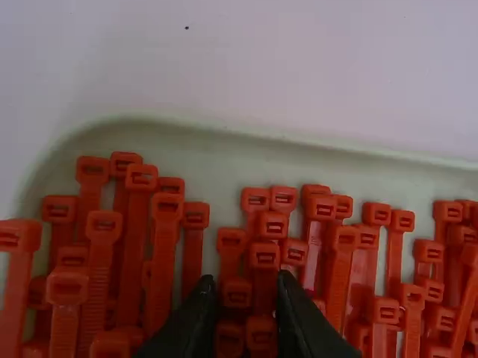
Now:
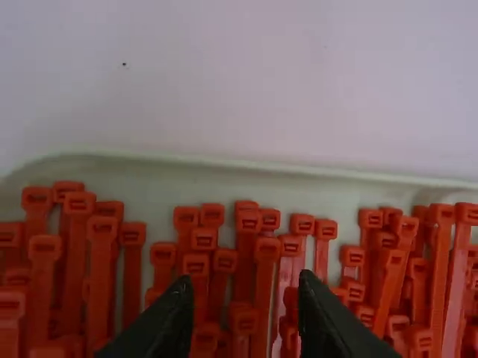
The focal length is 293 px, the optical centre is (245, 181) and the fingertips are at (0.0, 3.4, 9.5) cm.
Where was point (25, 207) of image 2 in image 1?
[79, 180]
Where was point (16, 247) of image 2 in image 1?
[70, 224]
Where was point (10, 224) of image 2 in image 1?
[63, 198]
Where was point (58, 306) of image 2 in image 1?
[115, 294]
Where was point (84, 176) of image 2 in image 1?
[144, 147]
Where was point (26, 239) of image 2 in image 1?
[82, 216]
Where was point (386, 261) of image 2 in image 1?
[473, 258]
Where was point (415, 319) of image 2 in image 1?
out of view
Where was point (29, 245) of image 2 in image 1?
[87, 223]
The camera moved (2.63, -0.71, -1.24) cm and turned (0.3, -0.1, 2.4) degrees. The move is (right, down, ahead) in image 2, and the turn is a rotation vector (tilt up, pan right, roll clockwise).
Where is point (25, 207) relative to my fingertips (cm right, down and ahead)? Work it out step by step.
Match in image 1: (79, 180)
Lens distortion: small
With the camera's turn undone = (79, 180) rotated by (-0.3, 0.1, -2.4) degrees = (80, 188)
Disparity in x = 80 − 25 = 55 px
Pixels from centre = 80 − 245 = -165 px
Depth = (focal length × move right − pixels from centre × move ahead) / disparity = (293 × 2.63 − (-165) × (-1.24)) / 55 = (770.59 − 204.6) / 55 = 565.99 / 55 = 10.3 cm
Right of the camera ≈ -7.9 cm
Down from the camera ≈ 0.9 cm
Offset = (right, down, depth) − fingertips = (-7.9, 0.9, 10.3) − (0.0, 3.4, 9.5) = (-7.9, -2.5, 0.8) cm
Between the fingers? no
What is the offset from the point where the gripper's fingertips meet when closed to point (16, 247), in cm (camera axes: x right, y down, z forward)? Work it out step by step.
Match in image 1: (70, 224)
Lens distortion: small
With the camera's turn undone = (70, 224) rotated by (-0.3, 0.1, -2.4) degrees = (73, 233)
Disparity in x = 73 − 16 = 57 px
Pixels from centre = 73 − 245 = -172 px
Depth = (focal length × move right − pixels from centre × move ahead) / disparity = (293 × 2.63 − (-172) × (-1.24)) / 57 = (770.59 − 213.28) / 57 = 557.31 / 57 = 9.8 cm
Right of the camera = (x − centre x) × depth / focal length = (16 − 245) × 9.8 / 293 = -7.7 cm
Down from the camera = (y − centre y) × depth / focal length = (247 − 181) × 9.8 / 293 = 2.2 cm
Offset = (right, down, depth) − fingertips = (-7.7, 2.2, 9.8) − (0.0, 3.4, 9.5) = (-7.7, -1.2, 0.3) cm
Between the fingers? no
